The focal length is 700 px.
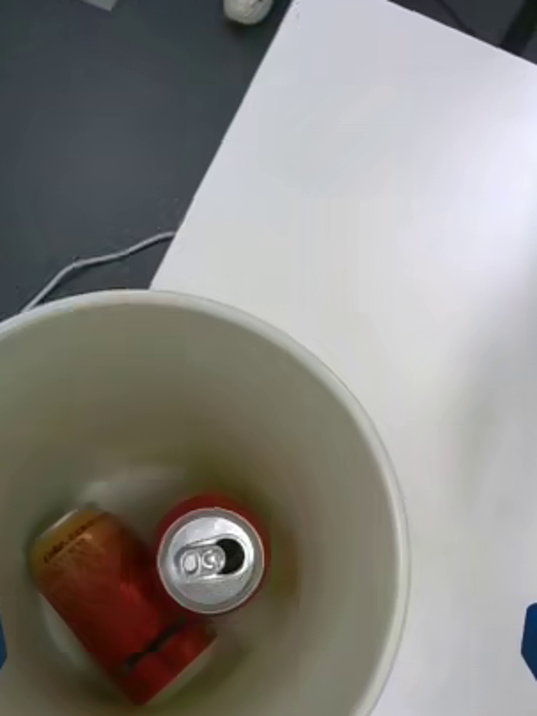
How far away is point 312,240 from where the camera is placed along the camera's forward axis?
59.2 cm

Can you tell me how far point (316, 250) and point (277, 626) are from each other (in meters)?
0.31

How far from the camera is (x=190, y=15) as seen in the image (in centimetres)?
164.5

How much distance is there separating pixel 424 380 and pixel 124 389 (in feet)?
0.94

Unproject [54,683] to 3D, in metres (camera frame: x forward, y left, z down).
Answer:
(0.365, 0.118, 0.179)

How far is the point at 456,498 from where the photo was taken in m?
0.53

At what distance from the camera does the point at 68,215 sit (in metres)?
1.43

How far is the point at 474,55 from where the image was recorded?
2.274ft

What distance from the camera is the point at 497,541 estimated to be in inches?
20.43

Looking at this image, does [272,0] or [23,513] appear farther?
[272,0]

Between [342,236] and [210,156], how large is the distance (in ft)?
3.23

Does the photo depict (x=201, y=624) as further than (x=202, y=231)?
No

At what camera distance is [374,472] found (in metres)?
0.28

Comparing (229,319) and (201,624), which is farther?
(201,624)

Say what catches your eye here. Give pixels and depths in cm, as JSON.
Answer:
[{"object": "red can", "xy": [215, 560], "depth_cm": 33.8}, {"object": "green bin", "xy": [353, 463], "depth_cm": 29.7}]

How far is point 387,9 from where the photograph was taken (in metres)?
0.70

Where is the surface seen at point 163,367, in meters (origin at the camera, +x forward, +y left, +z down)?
(0.337, 0.050, 0.005)

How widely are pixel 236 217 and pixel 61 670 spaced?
371mm
